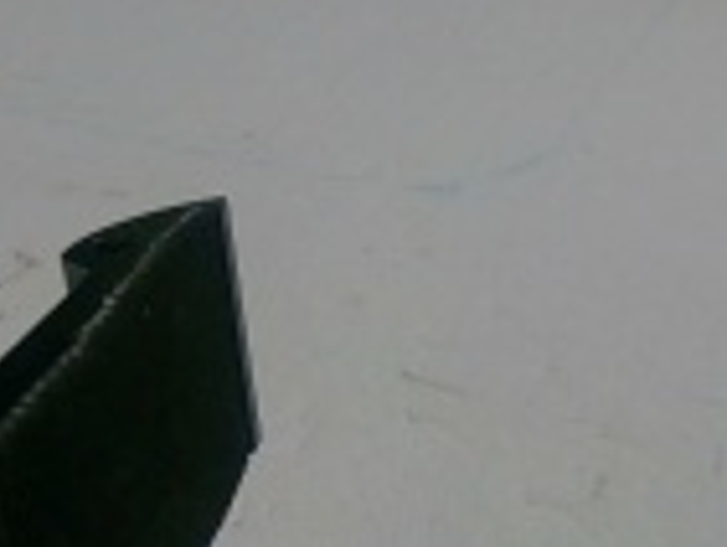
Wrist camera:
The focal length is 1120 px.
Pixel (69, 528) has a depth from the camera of 3.1 in.
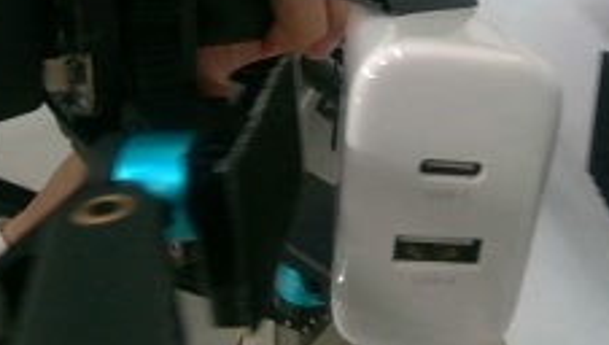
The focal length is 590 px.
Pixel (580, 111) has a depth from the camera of 9.8 in.
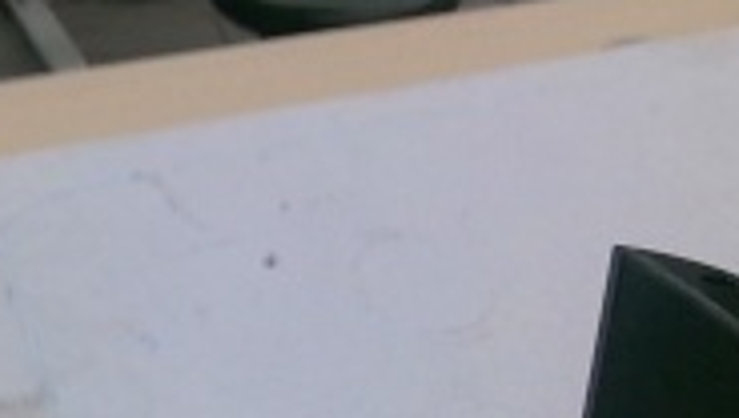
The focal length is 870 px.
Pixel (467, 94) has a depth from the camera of 16.9 in.
